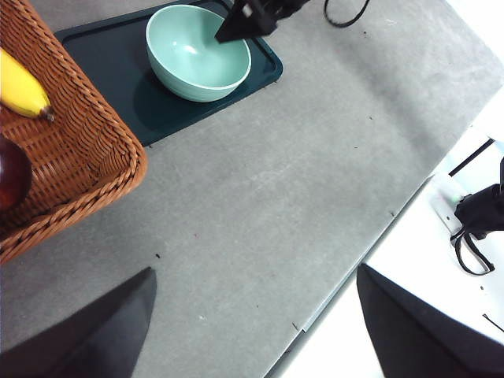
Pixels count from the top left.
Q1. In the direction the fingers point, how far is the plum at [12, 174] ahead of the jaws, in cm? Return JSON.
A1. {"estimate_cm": 15.7}

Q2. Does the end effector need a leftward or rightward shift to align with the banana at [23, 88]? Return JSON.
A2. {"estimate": "left"}

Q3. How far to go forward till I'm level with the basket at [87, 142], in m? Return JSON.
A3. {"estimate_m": 0.229}

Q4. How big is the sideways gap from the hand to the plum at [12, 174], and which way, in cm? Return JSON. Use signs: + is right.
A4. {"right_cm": -19.0}

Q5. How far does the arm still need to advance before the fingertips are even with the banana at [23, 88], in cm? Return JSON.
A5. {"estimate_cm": 22.1}

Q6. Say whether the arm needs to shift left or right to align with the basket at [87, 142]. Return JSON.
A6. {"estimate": "left"}

